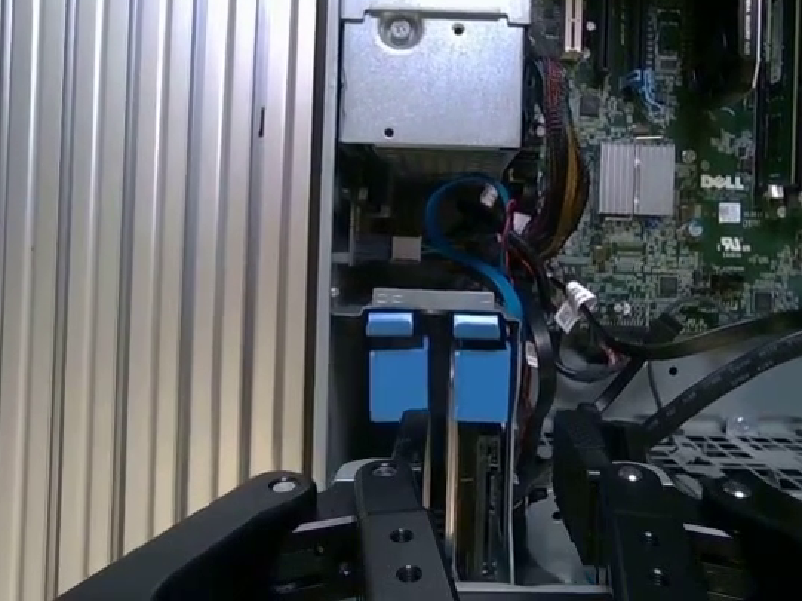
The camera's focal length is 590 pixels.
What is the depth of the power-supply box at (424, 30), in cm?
20.2
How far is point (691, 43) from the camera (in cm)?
34.7
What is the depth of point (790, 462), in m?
0.31
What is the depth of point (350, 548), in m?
0.10
